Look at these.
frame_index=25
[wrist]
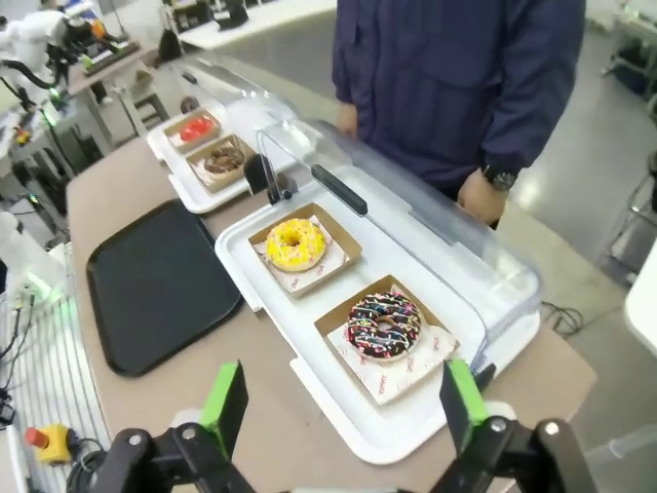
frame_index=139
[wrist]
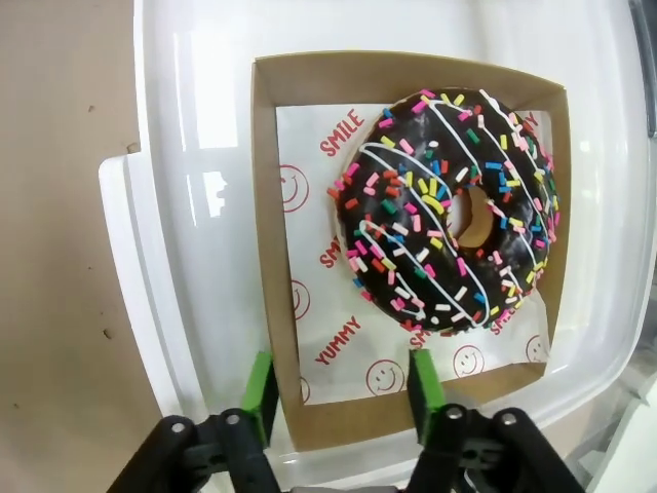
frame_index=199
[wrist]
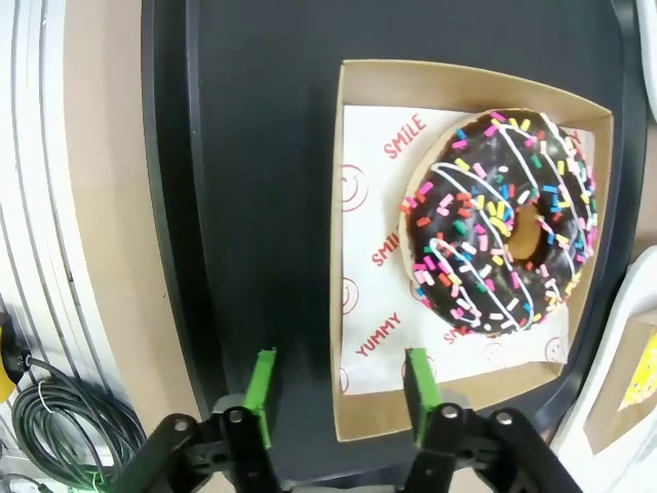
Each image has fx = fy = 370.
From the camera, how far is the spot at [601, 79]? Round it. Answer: 0.15 m
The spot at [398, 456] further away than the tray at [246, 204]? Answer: Yes
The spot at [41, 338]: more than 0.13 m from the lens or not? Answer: Yes
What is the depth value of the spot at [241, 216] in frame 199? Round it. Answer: 0.14 m
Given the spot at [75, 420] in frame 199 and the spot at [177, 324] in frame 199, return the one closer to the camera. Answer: The spot at [177, 324] in frame 199
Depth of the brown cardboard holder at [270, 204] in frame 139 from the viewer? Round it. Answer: 0.12 m
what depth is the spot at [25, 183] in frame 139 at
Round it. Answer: 0.12 m
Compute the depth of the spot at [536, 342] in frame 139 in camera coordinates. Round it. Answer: 0.16 m
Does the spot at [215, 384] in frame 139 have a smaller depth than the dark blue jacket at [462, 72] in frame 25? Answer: Yes
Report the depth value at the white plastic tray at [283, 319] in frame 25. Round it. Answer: 0.51 m
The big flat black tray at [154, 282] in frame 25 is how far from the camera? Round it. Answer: 0.60 m
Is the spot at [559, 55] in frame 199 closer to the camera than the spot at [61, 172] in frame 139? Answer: No
